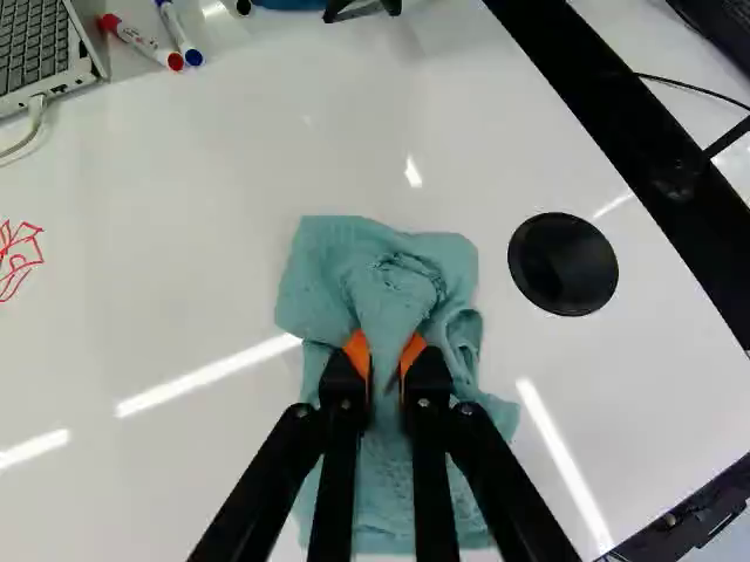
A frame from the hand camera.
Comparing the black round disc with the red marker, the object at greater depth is the red marker.
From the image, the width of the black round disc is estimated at 9.1 centimetres.
